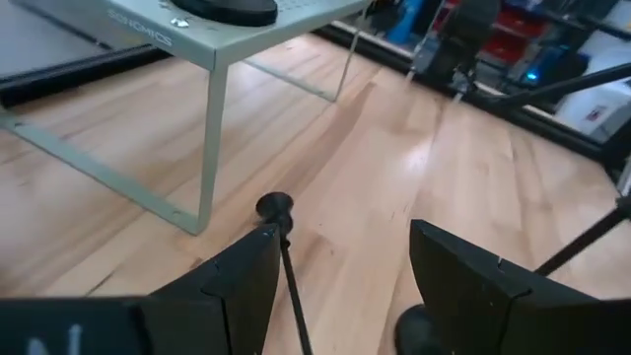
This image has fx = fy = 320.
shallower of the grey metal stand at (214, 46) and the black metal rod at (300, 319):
grey metal stand
